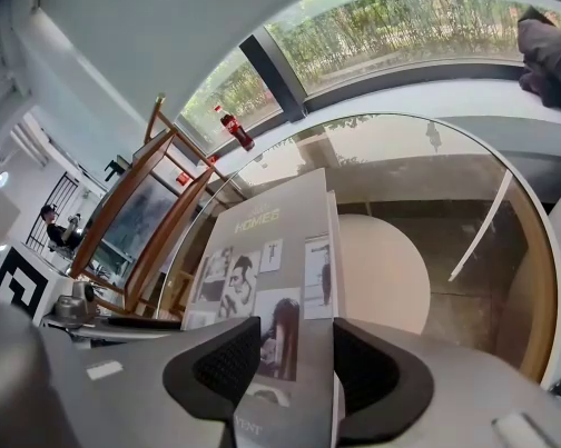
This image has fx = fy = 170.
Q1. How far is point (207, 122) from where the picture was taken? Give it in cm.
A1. 102.2 centimeters

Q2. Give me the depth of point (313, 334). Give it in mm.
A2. 98 millimeters

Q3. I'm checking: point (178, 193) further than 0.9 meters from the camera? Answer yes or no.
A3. Yes

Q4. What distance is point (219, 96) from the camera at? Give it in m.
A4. 0.823 meters

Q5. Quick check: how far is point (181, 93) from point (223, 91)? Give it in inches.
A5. 9.0 inches

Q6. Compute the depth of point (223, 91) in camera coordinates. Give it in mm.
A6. 795 millimeters

